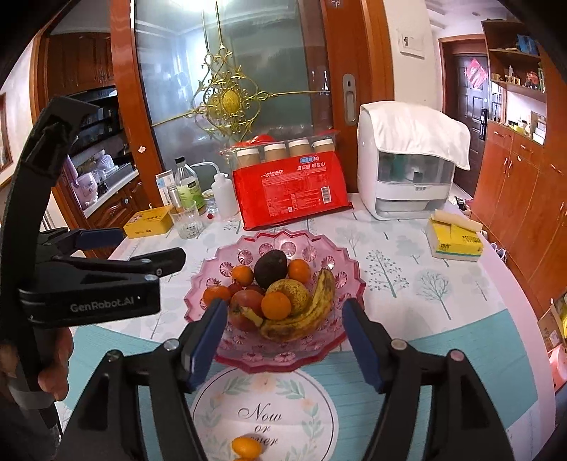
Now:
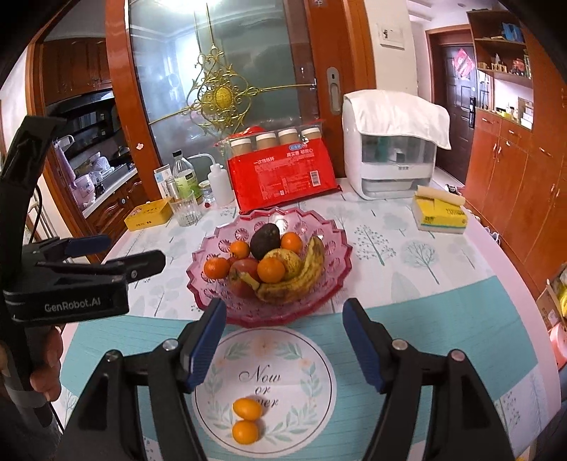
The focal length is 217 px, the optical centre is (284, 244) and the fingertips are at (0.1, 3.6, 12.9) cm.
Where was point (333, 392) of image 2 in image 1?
[334, 434]
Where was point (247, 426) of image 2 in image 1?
out of view
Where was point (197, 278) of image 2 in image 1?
[195, 308]
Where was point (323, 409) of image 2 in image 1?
[323, 450]
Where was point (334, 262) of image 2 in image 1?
[344, 297]
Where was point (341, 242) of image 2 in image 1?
[353, 275]
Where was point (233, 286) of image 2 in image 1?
[234, 318]
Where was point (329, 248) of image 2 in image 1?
[339, 280]
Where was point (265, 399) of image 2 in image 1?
[264, 437]
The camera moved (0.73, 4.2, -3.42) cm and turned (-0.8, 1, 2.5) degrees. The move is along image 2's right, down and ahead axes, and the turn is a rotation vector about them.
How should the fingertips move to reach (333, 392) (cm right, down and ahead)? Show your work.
Same point in image 1: (334, 434)
Lens distortion: too large to triangulate
Depth ~ 22.7 cm
Right of the camera ~ 6.4 cm
Down from the camera ~ 19.2 cm
Offset = (right, down, depth) - fingertips = (6.4, 19.2, 22.7) - (0.1, 3.6, 12.9) = (6.3, 15.6, 9.8) cm
Between the fingers? no
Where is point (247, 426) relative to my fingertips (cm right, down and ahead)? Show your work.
Same point in image 1: out of view, so can't triangulate
Depth ~ 18.4 cm
Right of the camera ~ -4.3 cm
Down from the camera ~ 21.4 cm
Offset = (right, down, depth) - fingertips = (-4.3, 21.4, 18.4) - (0.1, 3.6, 12.9) = (-4.4, 17.8, 5.5) cm
Between the fingers? no
